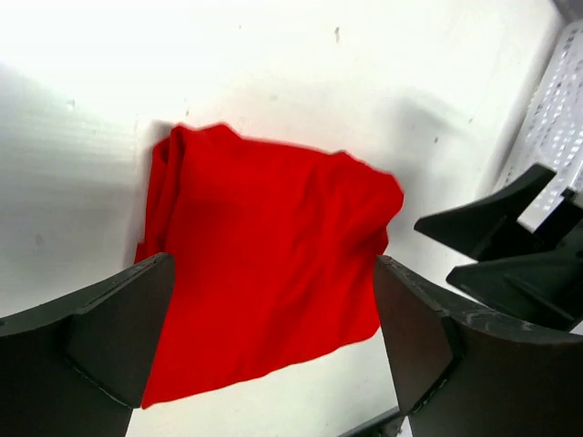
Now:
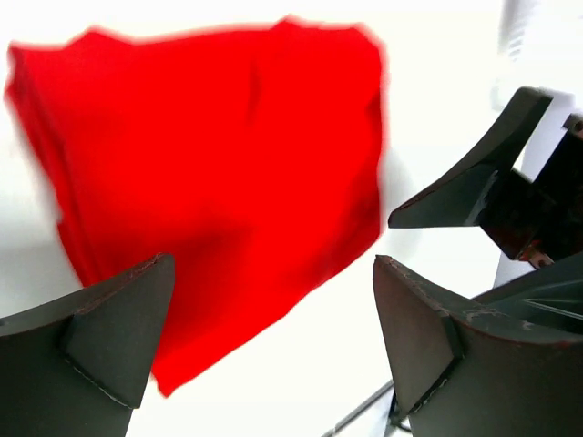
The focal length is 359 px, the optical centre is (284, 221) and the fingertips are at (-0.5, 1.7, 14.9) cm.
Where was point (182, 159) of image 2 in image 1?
[248, 223]
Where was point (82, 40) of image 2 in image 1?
[215, 127]
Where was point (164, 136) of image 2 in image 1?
[242, 204]
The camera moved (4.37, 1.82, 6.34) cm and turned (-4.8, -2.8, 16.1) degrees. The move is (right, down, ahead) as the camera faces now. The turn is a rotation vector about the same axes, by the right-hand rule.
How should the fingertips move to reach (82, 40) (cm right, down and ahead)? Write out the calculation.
In image 1: (215, 127)
Lens distortion: small
Without the rotation = (215, 127) rotated by (4.8, 2.8, -16.1) degrees = (204, 117)
Parallax in x = 204 - 82 = 122 px
Pixels from centre = 204 - 284 = -80 px
Depth = (focal length * move right - pixels from centre * move ahead) / parallax = (359 * 4.37 - (-80) * 6.34) / 122 = (1568.83 - (-507.2)) / 122 = 2076.03 / 122 = 17.0 cm
Right of the camera: about -9.7 cm
Down from the camera: about -8.7 cm
From the fingertips = (right, down, depth) - fingertips = (-9.7, -8.7, 17.0) - (-0.5, 1.7, 14.9) = (-9.2, -10.4, 2.1) cm
Between the fingers? no
